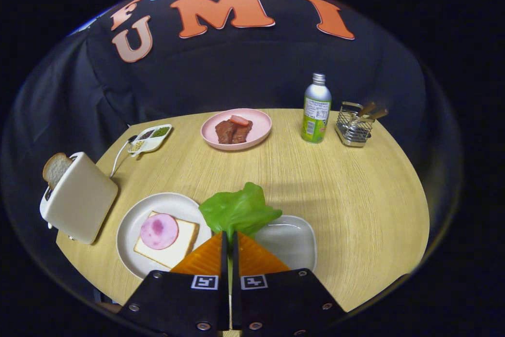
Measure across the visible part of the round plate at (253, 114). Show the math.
Real span ≈ 20.4 cm
Edge pixels: (200, 129), (270, 129)
Span in the image = 270 - 200 = 70 px
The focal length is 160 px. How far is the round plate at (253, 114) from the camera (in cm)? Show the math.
Distance from the camera = focal length · real span / span in the image = 160 · 20.4 / 70 = 46.6 cm
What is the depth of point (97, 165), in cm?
50.4
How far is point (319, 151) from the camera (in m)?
0.332
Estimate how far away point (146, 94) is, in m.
0.712
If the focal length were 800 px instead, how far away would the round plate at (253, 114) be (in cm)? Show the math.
Distance from the camera = focal length · real span / span in the image = 800 · 20.4 / 70 = 233.1 cm
